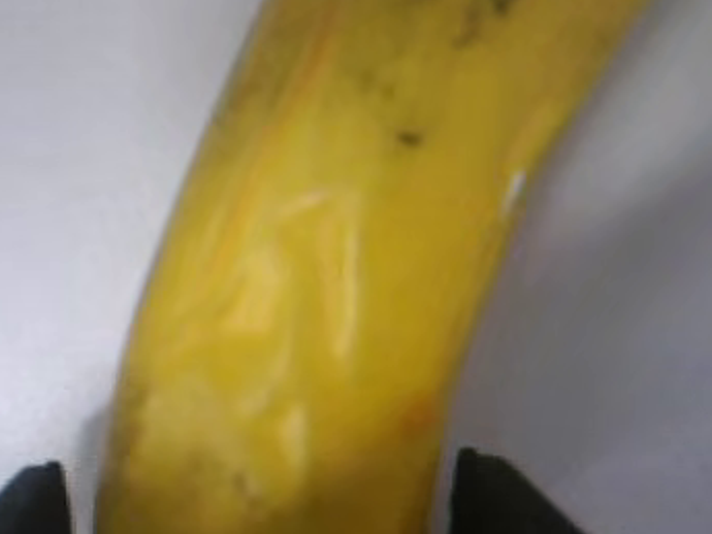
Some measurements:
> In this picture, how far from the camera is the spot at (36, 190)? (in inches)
Around 5.4 in.
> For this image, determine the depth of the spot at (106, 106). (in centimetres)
Around 13.6 cm.
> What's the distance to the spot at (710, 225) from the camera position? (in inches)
Around 5.5 in.
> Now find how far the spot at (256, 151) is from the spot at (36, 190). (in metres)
Around 0.050 m.
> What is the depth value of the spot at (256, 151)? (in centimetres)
Around 10.0 cm.
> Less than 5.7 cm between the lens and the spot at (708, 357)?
Nope.
